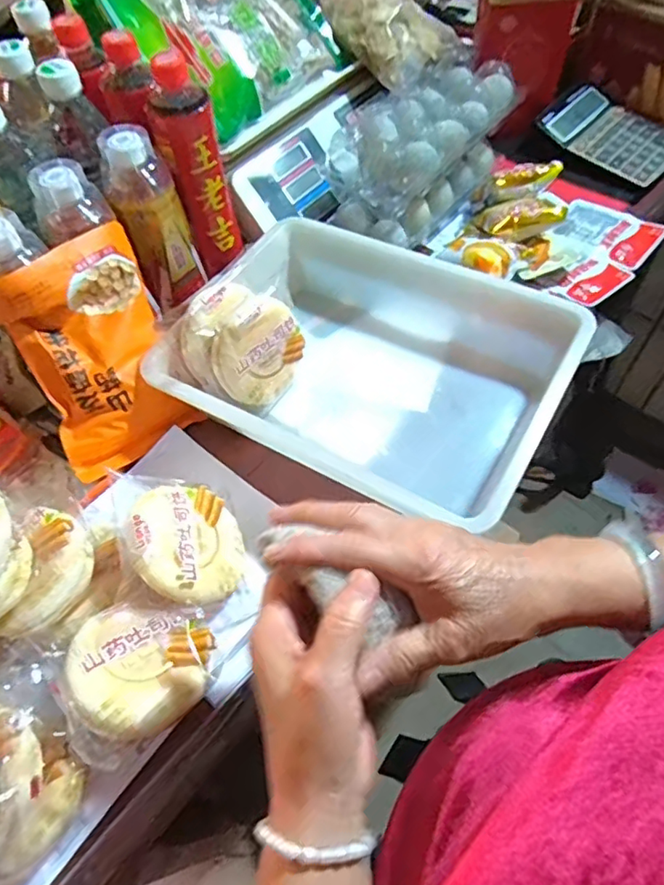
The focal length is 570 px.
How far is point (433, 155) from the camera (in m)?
0.61
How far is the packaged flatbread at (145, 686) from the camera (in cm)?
39.3
